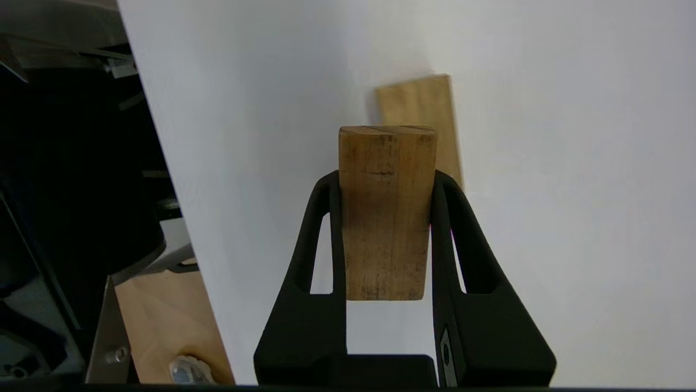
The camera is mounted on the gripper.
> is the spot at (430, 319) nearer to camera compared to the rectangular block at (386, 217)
no
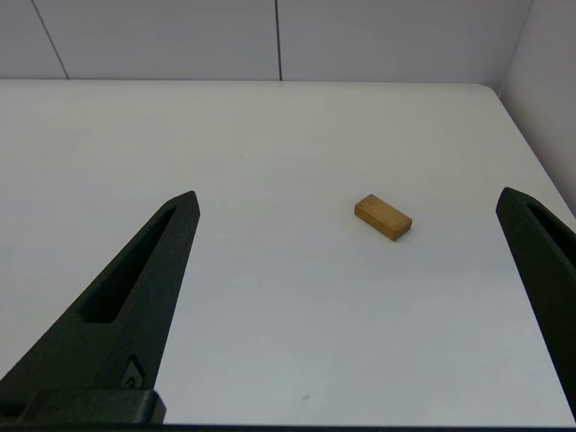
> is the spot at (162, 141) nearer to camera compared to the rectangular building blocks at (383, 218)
no
